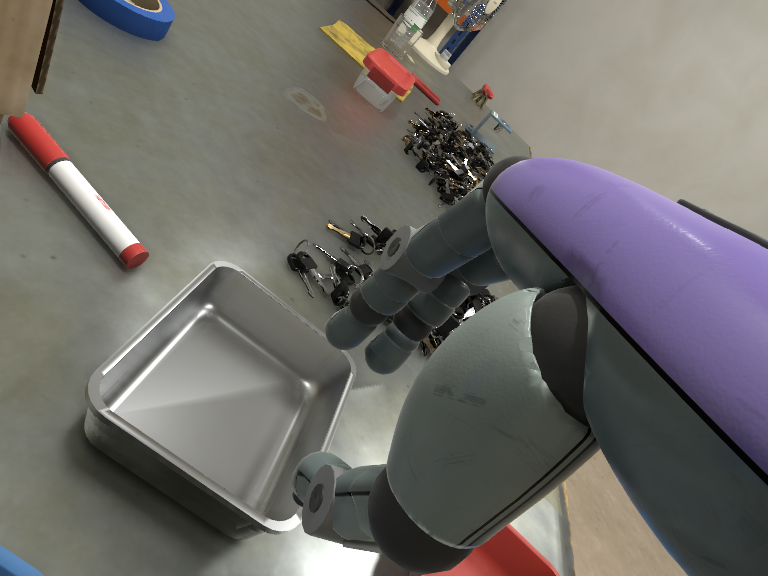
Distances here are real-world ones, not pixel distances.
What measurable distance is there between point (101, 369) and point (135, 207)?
0.627 feet

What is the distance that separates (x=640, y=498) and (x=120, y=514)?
0.268 meters

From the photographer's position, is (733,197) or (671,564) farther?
(733,197)

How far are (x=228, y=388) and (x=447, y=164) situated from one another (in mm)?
736

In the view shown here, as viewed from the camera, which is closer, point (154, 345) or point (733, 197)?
point (154, 345)

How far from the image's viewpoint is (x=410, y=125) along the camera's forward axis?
3.680 ft

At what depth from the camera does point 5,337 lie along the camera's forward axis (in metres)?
0.285

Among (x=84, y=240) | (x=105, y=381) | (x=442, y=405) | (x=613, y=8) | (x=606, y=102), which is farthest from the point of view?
(x=606, y=102)

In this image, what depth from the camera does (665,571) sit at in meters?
2.241

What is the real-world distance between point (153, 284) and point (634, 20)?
3099mm

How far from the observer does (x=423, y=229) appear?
0.498 feet

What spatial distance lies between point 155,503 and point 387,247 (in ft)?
0.663

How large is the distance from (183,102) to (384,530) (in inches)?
22.39

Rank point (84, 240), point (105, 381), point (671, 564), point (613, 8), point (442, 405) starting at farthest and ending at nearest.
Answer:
point (613, 8) → point (671, 564) → point (84, 240) → point (105, 381) → point (442, 405)

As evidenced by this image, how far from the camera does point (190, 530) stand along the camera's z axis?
11.07 inches

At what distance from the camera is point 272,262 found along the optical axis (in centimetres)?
48.6

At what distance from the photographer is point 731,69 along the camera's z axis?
2.773 m

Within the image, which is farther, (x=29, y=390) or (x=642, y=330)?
(x=29, y=390)

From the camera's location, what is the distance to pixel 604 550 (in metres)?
2.045

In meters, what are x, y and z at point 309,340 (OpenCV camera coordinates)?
(-0.054, 0.038, 0.395)

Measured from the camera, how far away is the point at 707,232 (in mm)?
77

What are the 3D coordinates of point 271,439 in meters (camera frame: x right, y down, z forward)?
(-0.072, 0.097, 0.349)

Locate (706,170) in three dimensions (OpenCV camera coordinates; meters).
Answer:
(1.764, -0.643, 2.996)
